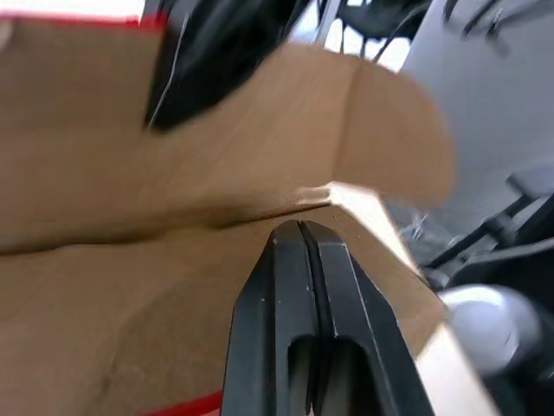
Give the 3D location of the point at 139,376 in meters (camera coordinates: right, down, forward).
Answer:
(-0.035, 0.042, 0.085)

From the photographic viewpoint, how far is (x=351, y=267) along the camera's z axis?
6.9 centimetres

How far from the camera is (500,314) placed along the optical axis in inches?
14.00

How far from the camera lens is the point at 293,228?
0.275 feet

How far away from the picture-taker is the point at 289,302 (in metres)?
0.06

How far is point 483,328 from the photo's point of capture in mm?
354

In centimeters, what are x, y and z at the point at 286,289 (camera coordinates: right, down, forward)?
(0.2, 1.5, 6.3)

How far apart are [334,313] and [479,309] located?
0.38 meters

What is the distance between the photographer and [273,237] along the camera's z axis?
79mm

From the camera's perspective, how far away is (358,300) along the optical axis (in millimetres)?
63

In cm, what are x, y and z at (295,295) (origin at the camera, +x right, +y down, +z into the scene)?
(0.3, 1.6, 6.2)

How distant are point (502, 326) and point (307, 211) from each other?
32.0 centimetres

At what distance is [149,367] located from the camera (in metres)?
0.09

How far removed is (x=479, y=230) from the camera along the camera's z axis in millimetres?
789
